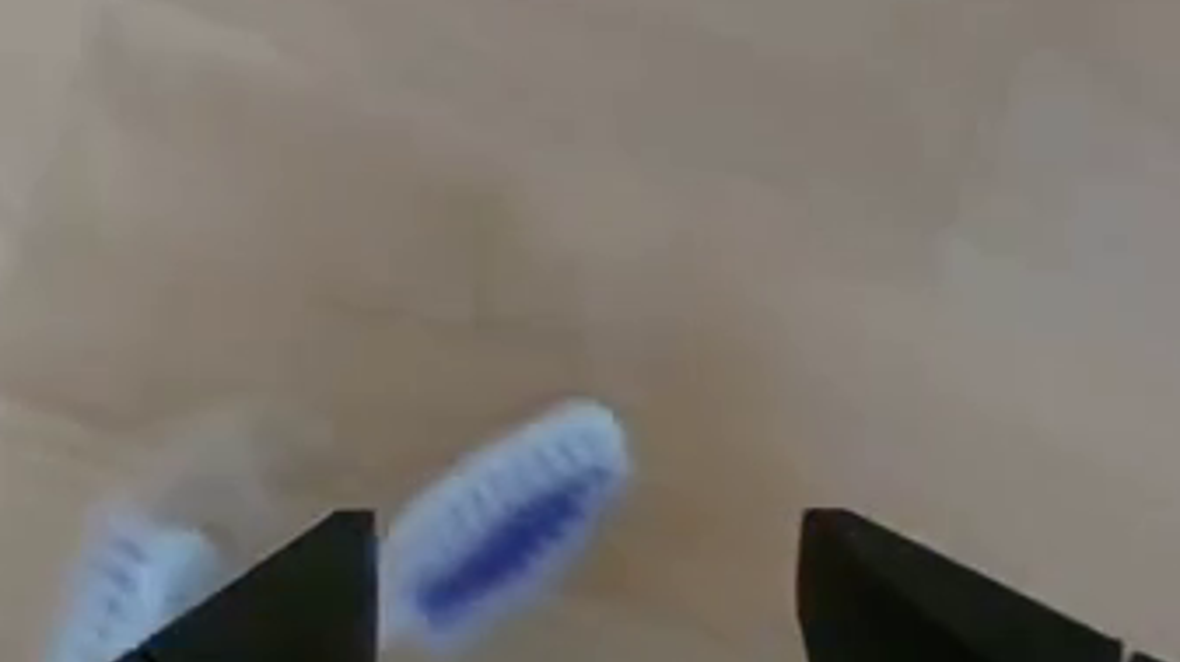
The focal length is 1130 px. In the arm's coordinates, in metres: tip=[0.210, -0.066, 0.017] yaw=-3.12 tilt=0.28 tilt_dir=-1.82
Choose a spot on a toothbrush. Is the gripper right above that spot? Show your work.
Toothbrush: at (505, 527)
Spot straight below the gripper: (555, 502)
Error right in the picture ≈ -0.006 m
Error up in the picture ≈ -0.003 m
Picture right, in the arm's axes = (cos(yaw), sin(yaw)) = (cos(-3.12), sin(-3.12)) = (-1.000, -0.022)
Picture up, in the arm's axes = (-sin(yaw), cos(yaw)) = (0.022, -1.000)
Move = error right * picture right + error up * picture up = -0.006 * (-1.000, -0.022) + (-0.003) * (0.022, -1.000) = (0.006, 0.003) m
Goal = tip + move = (0.210, -0.066) + (0.006, 0.003) = (0.216, -0.063) m
Length of the move = sqrt(0.006^2 + 0.003^2) = 0.007 m
Lined up (within 0.02 m)? 0.007 < 0.02, so yes
